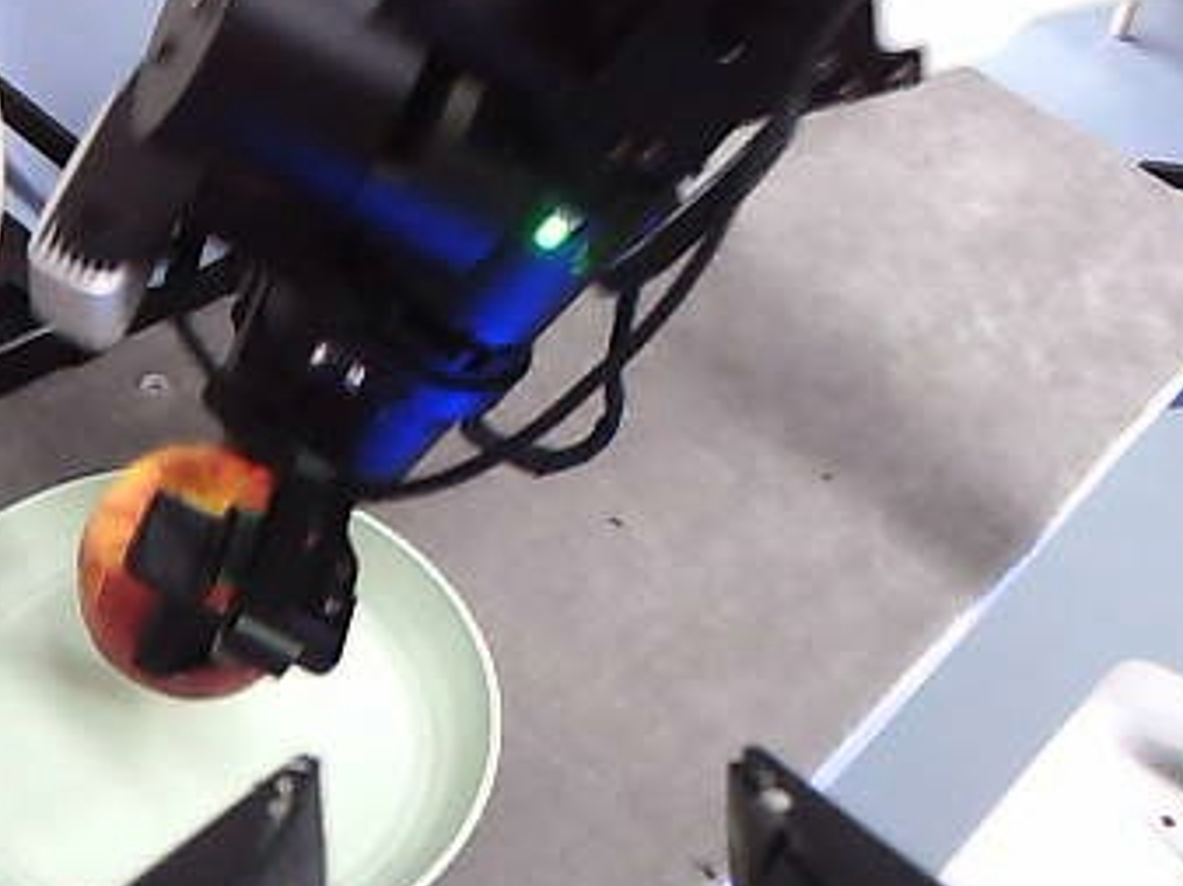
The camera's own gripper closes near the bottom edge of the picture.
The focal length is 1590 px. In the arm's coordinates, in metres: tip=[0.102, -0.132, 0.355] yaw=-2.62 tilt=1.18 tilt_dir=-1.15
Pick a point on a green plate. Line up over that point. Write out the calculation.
Green plate: pixel (19, 747)
Going straight down, the gripper lands: below the picture
Gap right in the picture ≈ -0.089 m
Gap up in the picture ≈ 0.246 m
Picture right, in the arm's axes = (cos(yaw), sin(yaw)) = (cos(-2.62), sin(-2.62)) = (-0.867, -0.498)
Picture up, in the arm's axes = (-sin(yaw), cos(yaw)) = (0.498, -0.867)
Move = gap right · picture right + gap up · picture up = -0.089 · (-0.867, -0.498) + 0.246 · (0.498, -0.867) = (0.200, -0.169) m
New position = tip + move = (0.102, -0.132) + (0.200, -0.169) = (0.302, -0.301) m
Length of the move = √(0.200² + (-0.169)²) = 0.262 m
Lined up before moving (within 0.02 m)? 0.262 ≥ 0.02, so no
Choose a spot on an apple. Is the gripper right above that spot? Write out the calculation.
Apple: pixel (113, 569)
Going straight down, the gripper lands: below the picture
Gap right in the picture ≈ -0.065 m
Gap up in the picture ≈ 0.253 m
Picture right, in the arm's axes = (cos(yaw), sin(yaw)) = (cos(-2.62), sin(-2.62)) = (-0.867, -0.498)
Picture up, in the arm's axes = (-sin(yaw), cos(yaw)) = (0.498, -0.867)
Move = gap right · picture right + gap up · picture up = -0.065 · (-0.867, -0.498) + 0.253 · (0.498, -0.867) = (0.182, -0.187) m
New position = tip + move = (0.102, -0.132) + (0.182, -0.187) = (0.284, -0.319) m
Length of the move = √(0.182² + (-0.187)²) = 0.261 m
Lined up (within 0.02 m)? 0.261 ≥ 0.02, so no
